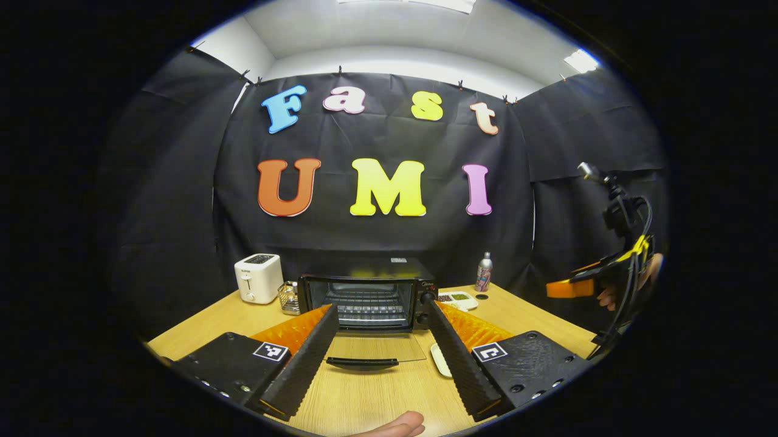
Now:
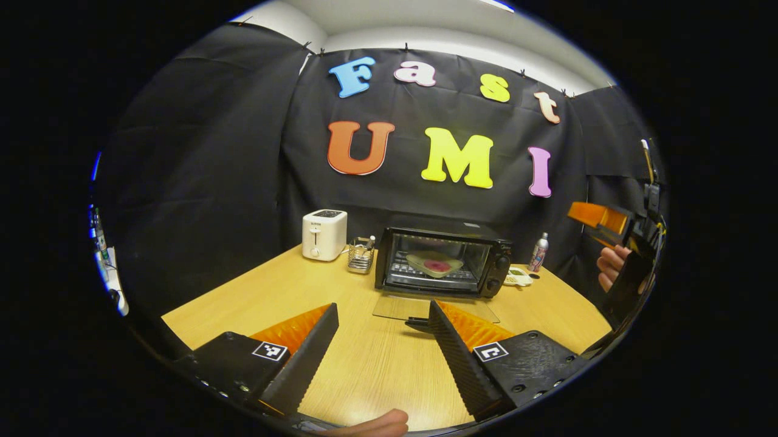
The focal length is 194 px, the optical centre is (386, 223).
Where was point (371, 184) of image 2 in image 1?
[301, 224]
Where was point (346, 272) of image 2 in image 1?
[281, 314]
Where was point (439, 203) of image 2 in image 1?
[371, 237]
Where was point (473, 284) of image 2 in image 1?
[403, 320]
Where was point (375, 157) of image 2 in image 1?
[303, 197]
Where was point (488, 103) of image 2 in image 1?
[419, 124]
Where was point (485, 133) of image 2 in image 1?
[416, 158]
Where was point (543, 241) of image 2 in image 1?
[486, 261]
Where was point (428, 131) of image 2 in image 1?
[355, 163]
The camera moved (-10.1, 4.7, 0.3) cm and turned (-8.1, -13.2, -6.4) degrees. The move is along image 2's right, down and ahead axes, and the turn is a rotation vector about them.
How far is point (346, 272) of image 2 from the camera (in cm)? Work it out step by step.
Match in image 1: (281, 314)
Lens distortion: too large to triangulate
Depth by eye ≈ 52.3 cm
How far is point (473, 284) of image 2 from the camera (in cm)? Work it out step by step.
Match in image 1: (403, 320)
Lens distortion: too large to triangulate
Depth by eye ≈ 42.2 cm
